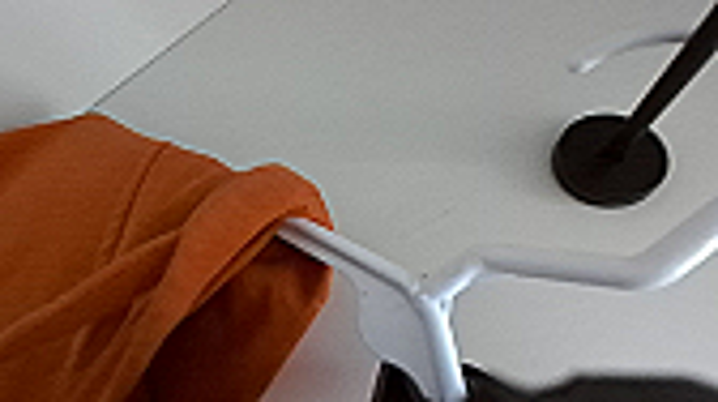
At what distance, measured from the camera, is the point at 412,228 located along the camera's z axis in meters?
0.18

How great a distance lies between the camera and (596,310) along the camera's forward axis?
15.6 cm

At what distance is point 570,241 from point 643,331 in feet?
0.14

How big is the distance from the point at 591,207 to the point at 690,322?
0.06 metres

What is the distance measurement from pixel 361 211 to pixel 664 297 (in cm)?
13.3

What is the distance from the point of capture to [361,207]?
0.602ft

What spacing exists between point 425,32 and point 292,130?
9.0 centimetres

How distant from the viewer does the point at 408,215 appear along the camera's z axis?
17.9cm

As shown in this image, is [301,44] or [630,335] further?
[301,44]

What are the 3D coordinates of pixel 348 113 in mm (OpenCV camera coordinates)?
(-3, -51, 200)

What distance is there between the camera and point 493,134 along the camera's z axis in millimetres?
187

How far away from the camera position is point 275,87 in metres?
0.21

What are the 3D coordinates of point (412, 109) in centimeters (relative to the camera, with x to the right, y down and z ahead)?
(3.0, -5.3, 19.7)

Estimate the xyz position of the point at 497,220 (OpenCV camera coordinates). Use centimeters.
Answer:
(6.5, 0.4, 17.3)

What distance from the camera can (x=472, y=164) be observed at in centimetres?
18.3

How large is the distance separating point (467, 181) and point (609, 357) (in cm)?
9.1

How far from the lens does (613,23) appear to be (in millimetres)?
193

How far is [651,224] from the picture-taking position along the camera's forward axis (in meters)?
0.17

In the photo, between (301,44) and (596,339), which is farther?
(301,44)

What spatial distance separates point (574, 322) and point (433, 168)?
0.291ft
